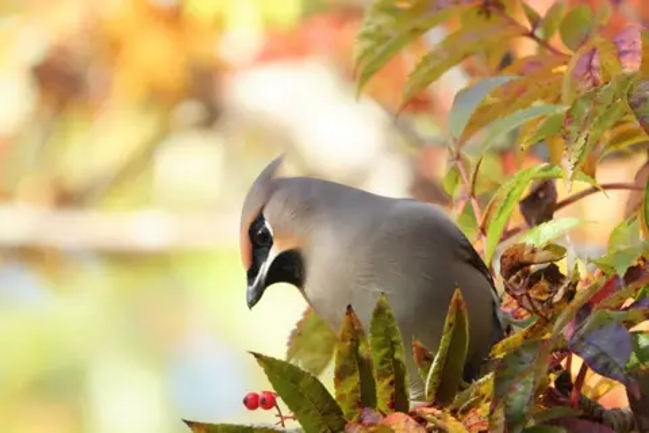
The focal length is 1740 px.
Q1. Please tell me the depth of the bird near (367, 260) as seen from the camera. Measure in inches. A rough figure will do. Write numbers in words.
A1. twenty-one inches

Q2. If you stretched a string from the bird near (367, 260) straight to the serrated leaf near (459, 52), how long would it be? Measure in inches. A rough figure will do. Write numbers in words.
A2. three inches

